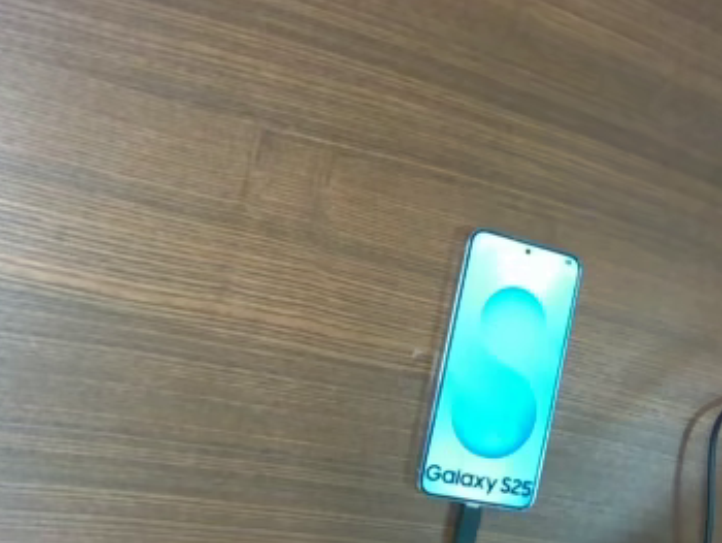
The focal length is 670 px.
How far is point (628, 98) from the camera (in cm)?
39.8
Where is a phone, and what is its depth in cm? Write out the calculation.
Position in the image: (518, 283)
Edges: (474, 502), (526, 243)
Apparent size = sqrt((526 - 474)**2 + (502 - 243)**2) = 264 px
Physical size ~ 14.5 cm
Depth = focal length * physical size / apparent size = 670 * 14.5 / 264 = 36.8 cm
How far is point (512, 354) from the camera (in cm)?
37.0
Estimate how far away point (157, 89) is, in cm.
31.6
